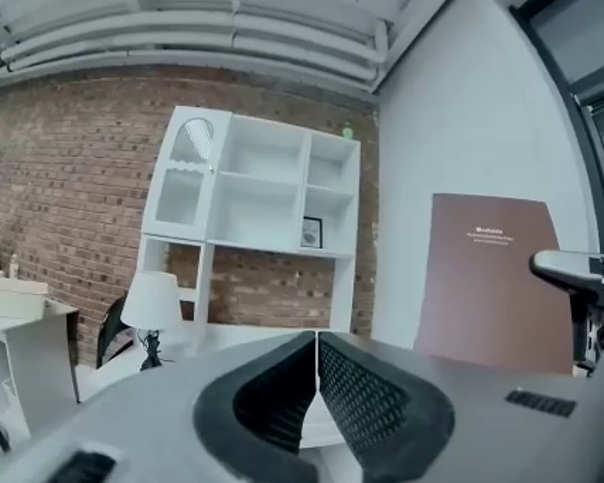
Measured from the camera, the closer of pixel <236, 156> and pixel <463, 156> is pixel <463, 156>.
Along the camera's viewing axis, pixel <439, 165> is 92.3 cm out.
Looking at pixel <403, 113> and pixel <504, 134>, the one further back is pixel <403, 113>.
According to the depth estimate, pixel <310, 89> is 139.8 cm from the camera.
